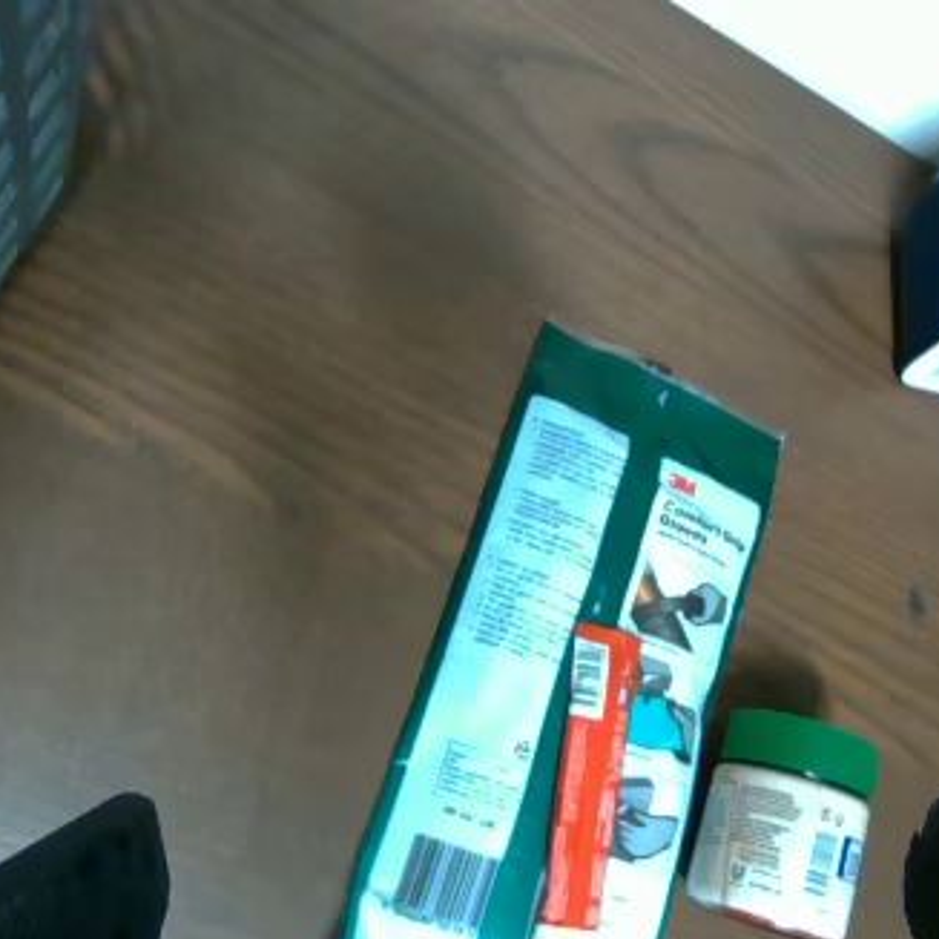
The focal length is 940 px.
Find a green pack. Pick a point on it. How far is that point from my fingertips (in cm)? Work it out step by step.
Where the fingertips would meet: pixel (520, 847), depth ≈ 9.5 cm
Green pack: pixel (627, 489), depth ≈ 43.2 cm
Forward = object depth - fingertip depth = 43.2 - 9.5 = 33.7 cm
Right of the fingertips ≈ 4.6 cm
Down from the fingertips ≈ -4.6 cm
Distance = sqrt(forward^2 + right^2 + down^2) = sqrt(33.7^2 + 4.6^2 + (-4.6)^2) = 34.3 cm
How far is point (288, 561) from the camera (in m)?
0.383
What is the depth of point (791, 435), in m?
0.487
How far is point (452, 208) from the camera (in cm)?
44.1
